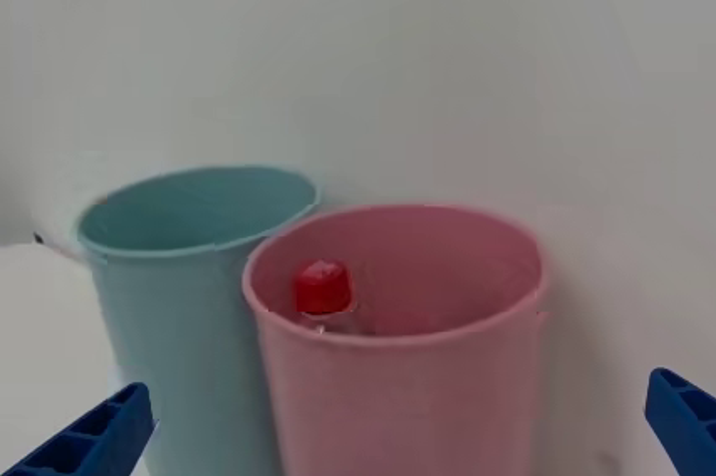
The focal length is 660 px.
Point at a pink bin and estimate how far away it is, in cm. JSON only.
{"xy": [411, 456], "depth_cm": 31.3}
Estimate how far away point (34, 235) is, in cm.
97.1
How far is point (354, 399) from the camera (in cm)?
30.3
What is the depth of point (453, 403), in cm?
30.3
